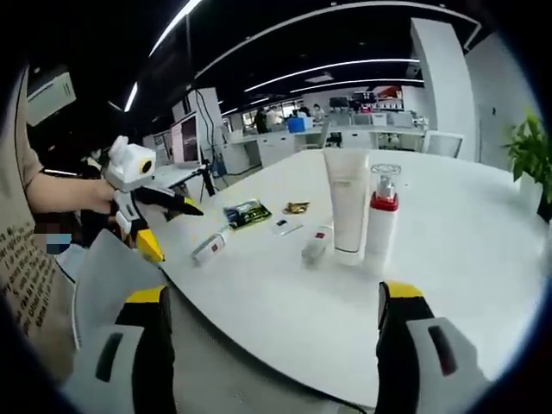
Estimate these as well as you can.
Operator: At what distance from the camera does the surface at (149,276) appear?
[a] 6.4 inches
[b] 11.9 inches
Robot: [b] 11.9 inches
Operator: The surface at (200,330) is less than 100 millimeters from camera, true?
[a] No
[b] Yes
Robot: [a] No
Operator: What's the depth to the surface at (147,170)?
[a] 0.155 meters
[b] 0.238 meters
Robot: [b] 0.238 meters
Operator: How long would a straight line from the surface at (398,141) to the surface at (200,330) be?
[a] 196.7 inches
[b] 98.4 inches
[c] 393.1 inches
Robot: [a] 196.7 inches
